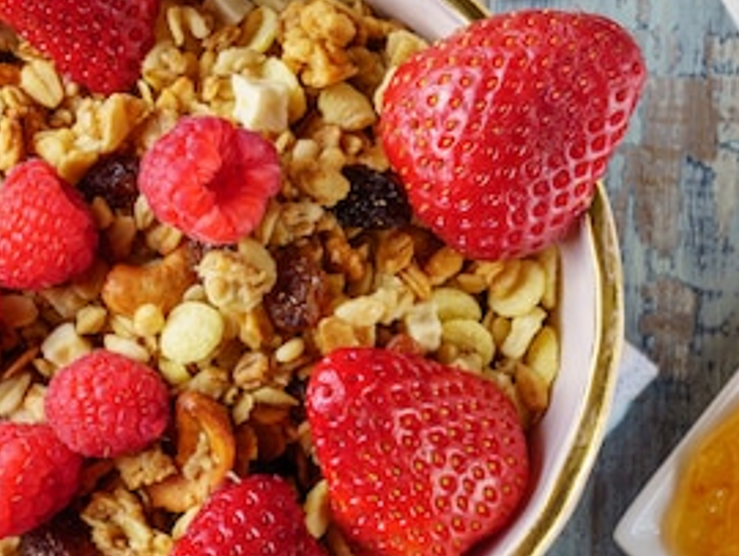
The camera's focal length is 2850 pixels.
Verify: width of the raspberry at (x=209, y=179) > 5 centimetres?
No.
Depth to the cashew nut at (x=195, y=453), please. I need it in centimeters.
43.6 centimetres.
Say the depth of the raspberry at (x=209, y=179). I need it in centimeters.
42.6 centimetres.
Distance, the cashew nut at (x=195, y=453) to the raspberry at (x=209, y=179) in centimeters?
4.4 centimetres.
